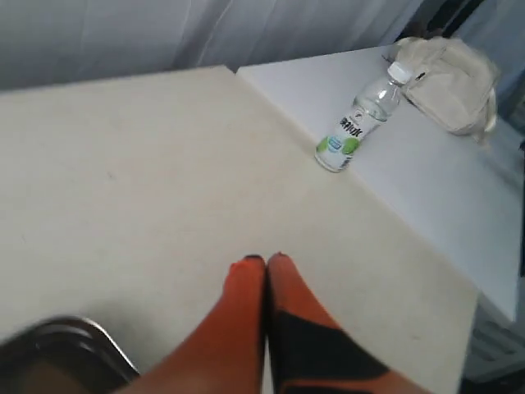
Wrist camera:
Query: Tell me how far into the scene the bottle sits, measured from the camera. Give it in inches. Answer in a sentence.
Result: It's about 27.3 inches away.
Query: Which sits closer to the camera, the lid at (x=402, y=73) or the bag, in this frame? Tell me briefly.
Result: the lid
Query: Give an estimate of the overall length of the bag. Give it in inches. Tell me briefly.
Result: Maybe 16.7 inches.
Query: How far is it from the bag at (x=451, y=85) over to the lid at (x=402, y=73), in inches? Tell me briefly.
Result: About 30.2 inches apart.
